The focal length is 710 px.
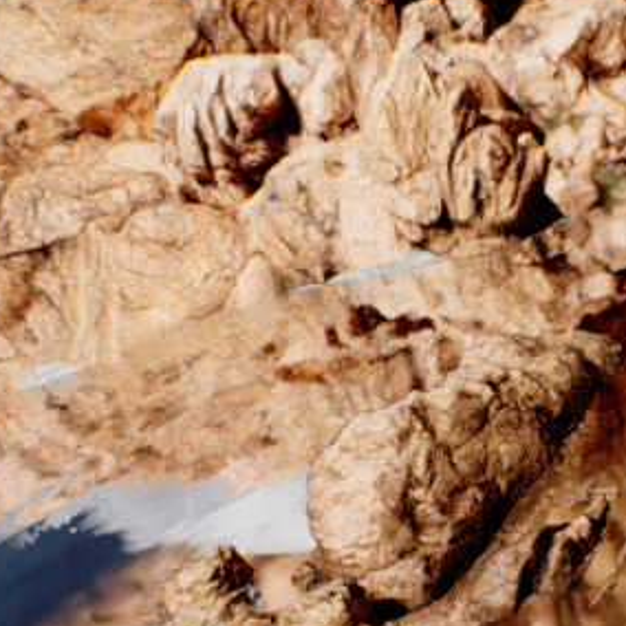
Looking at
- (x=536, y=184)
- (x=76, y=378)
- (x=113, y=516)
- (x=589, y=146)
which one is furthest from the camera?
(x=76, y=378)

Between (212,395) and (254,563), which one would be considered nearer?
(254,563)

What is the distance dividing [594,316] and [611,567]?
10.8 metres

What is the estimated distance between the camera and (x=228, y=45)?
51.9 m

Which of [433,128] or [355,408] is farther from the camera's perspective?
[433,128]

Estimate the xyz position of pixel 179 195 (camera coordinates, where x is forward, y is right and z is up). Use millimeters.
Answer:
(52705, -8697, 7611)

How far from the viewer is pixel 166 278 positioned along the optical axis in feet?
161

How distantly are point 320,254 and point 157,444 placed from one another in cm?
1737

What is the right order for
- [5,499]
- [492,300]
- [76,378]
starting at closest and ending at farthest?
[492,300]
[5,499]
[76,378]

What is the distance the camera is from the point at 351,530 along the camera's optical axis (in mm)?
11718

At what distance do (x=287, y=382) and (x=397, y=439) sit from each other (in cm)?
1446

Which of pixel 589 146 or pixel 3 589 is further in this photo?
pixel 589 146

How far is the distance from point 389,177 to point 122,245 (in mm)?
23560

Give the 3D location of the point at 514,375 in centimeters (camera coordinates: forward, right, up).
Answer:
(1353, 401, -126)

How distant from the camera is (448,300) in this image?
26.9 m

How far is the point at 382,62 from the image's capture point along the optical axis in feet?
125

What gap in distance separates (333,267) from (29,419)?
18257 millimetres

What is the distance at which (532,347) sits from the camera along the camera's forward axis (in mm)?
16363

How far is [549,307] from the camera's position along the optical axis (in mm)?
21354

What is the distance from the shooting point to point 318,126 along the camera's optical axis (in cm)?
4384

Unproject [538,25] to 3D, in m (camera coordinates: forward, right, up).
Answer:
(38.32, 12.03, 14.78)

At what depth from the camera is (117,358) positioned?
45832 millimetres

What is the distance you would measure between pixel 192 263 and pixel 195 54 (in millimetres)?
14042
